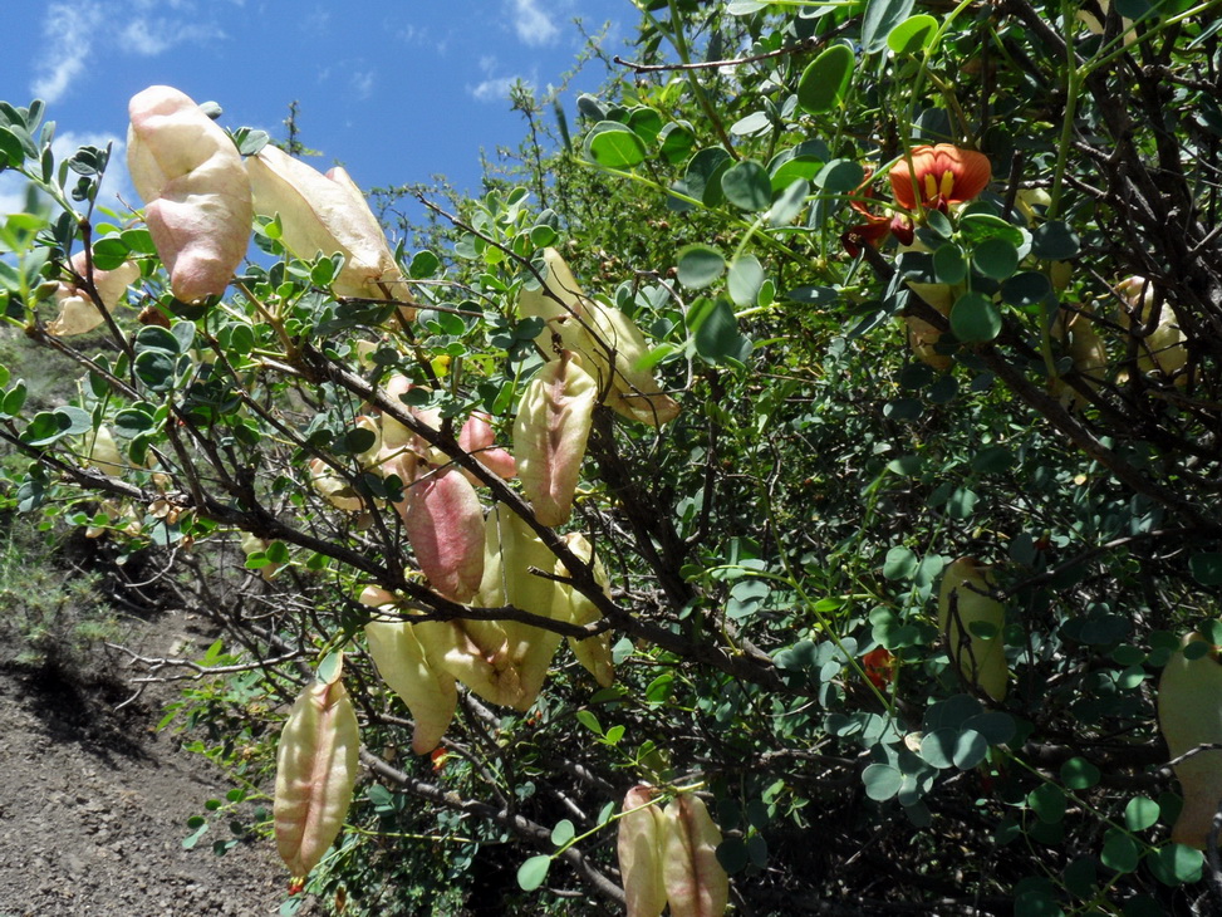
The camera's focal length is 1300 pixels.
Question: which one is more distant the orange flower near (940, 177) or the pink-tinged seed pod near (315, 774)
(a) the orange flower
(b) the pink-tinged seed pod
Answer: (b)

